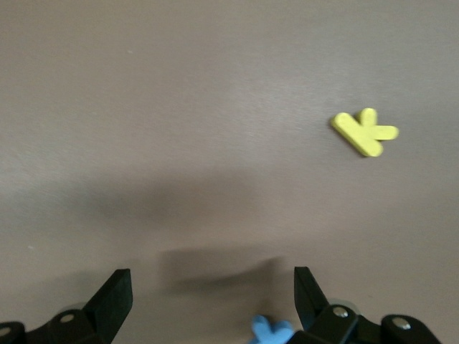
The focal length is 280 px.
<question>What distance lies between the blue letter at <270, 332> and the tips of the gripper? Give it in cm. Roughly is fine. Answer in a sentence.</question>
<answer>From the fingertips, the distance to the blue letter at <270, 332> comes to 5 cm.</answer>
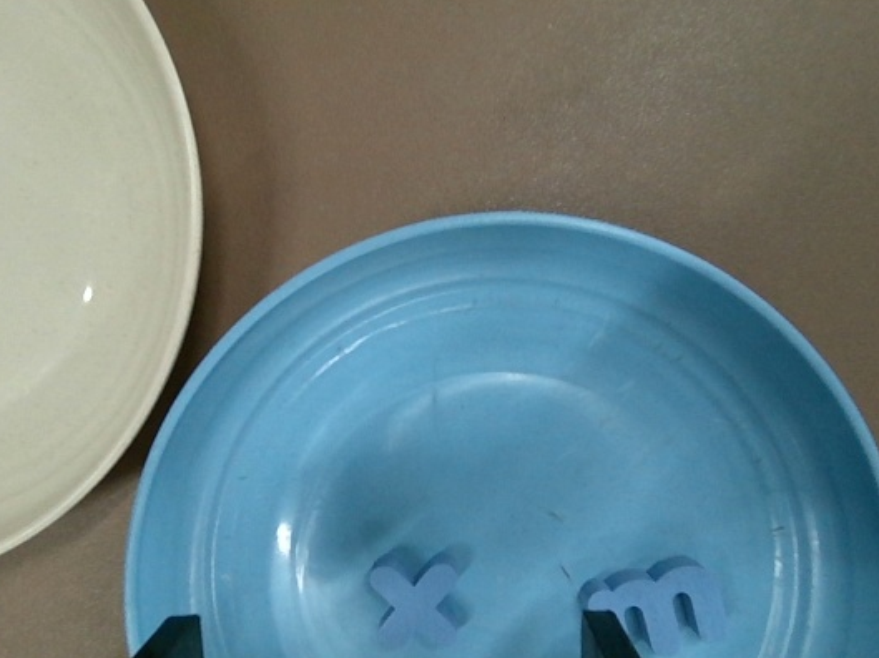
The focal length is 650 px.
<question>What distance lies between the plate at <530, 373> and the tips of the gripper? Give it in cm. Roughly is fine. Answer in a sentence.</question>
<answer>From the fingertips, the distance to the plate at <530, 373> comes to 8 cm.</answer>
